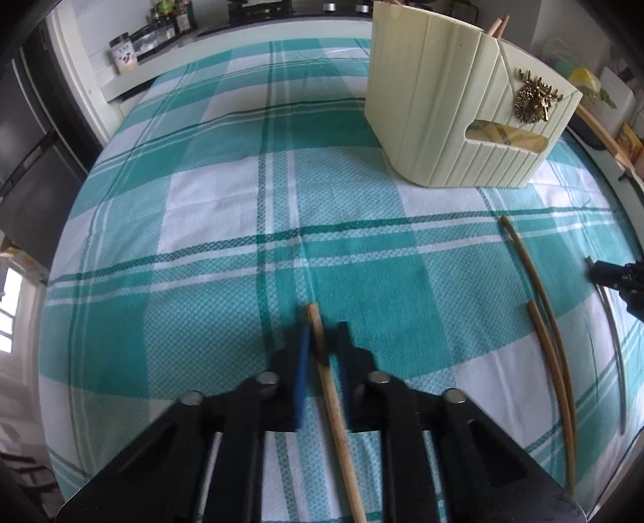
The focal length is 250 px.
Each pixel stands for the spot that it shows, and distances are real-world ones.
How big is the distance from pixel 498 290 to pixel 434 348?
0.06m

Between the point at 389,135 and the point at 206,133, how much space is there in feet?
0.58

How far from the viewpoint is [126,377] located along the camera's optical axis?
11.1cm

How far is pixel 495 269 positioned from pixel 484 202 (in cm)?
6.2

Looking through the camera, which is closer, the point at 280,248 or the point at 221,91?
the point at 280,248

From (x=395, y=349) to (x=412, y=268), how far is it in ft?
0.16

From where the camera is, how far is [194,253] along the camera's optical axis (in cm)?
14.7

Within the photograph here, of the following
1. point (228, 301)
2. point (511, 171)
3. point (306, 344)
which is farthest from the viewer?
point (511, 171)

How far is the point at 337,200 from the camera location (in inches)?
6.45

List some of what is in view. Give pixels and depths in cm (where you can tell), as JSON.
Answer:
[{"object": "dark appliance", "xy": [28, 153]}, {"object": "cream ribbed utensil holder", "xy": [438, 112], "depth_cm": 11.4}, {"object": "wooden chopstick", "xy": [338, 422], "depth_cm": 10.4}, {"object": "teal checked tablecloth", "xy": [226, 209], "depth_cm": 16.2}]

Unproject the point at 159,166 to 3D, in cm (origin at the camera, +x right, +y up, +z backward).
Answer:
(-15.5, 9.7, -19.1)

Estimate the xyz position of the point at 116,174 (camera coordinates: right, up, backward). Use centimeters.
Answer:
(-22.8, 10.3, -19.5)

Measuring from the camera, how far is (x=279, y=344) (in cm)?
12.3

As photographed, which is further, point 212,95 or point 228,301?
point 212,95

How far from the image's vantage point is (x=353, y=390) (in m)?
0.07

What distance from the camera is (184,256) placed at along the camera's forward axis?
0.482 ft

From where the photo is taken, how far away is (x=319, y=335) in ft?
0.41

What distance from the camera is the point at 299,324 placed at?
120mm
